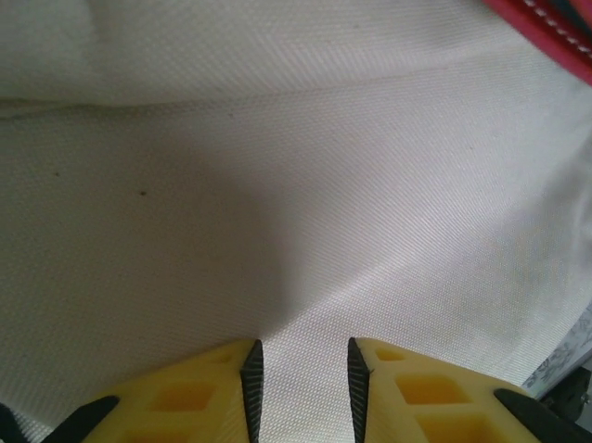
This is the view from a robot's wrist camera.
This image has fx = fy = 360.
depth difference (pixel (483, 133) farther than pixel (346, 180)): 2.5 cm
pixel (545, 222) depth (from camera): 15.8 cm
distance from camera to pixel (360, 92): 8.9 cm
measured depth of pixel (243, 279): 8.6 cm
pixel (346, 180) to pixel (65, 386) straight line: 7.7 cm
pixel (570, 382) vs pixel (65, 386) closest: Pixel (65, 386)
